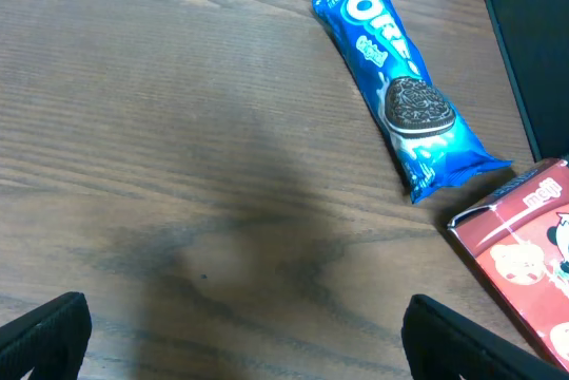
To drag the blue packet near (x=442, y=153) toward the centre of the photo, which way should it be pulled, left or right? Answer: left
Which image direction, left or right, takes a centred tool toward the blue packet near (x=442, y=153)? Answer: right
